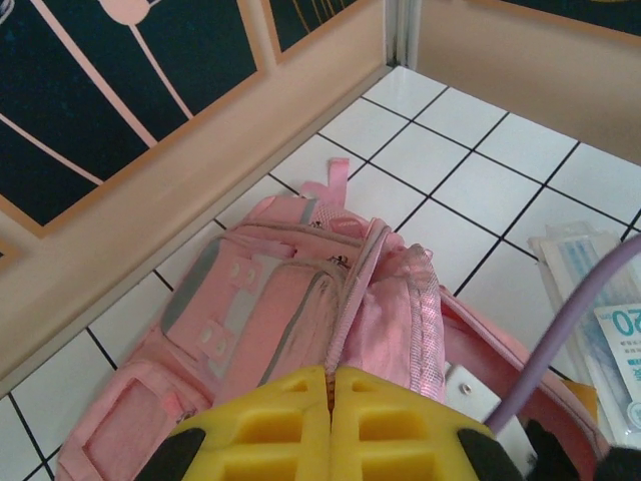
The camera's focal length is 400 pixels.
<question>which one is more distant the point at x=533, y=221 or the point at x=106, y=463
Return JSON.</question>
<answer>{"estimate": "point at x=533, y=221"}</answer>
<question>Please report the distance between the lens and the point at x=422, y=400. (in cm) Return JSON.</question>
<answer>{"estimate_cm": 7}</answer>
<question>How far is the point at x=533, y=221 to the point at x=106, y=463, in cm? Return JSON.</question>
<answer>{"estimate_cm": 52}</answer>
<question>Please tell me the depth of the point at x=635, y=287 as seen from the camera. (in cm) Return JSON.</question>
<answer>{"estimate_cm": 40}</answer>
<question>The point at x=188, y=376 is how far from the point at x=635, y=287, in cm? Return JSON.</question>
<answer>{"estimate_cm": 47}</answer>
<question>camera to the point at x=91, y=36 distance pls
(in cm) Return JSON.</question>
<answer>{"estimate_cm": 35}</answer>
<question>what is distance of the point at x=188, y=376 to the camera
(in cm) Return JSON.</question>
<answer>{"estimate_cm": 40}</answer>
<question>Estimate the distance that separates the point at x=91, y=36 and the point at x=88, y=176. (in cm) Return JSON.</question>
<answer>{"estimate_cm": 14}</answer>
